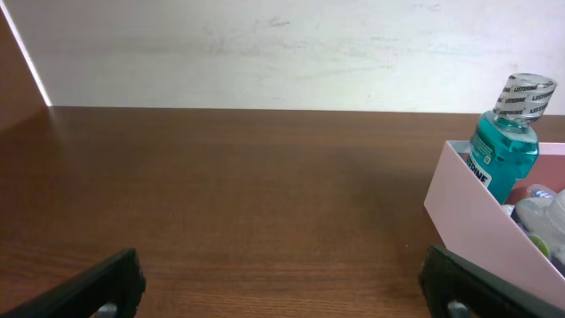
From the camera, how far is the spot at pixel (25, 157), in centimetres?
46.4cm from the camera.
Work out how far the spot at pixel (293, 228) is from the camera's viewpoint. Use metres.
Its depth is about 0.336m.
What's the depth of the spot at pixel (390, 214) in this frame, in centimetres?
The spot at pixel (390, 214) sits about 35.2cm away.
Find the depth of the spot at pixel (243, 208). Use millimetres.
It's 362mm away.
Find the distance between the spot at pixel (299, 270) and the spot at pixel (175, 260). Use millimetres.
~128mm
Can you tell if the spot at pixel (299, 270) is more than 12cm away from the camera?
yes
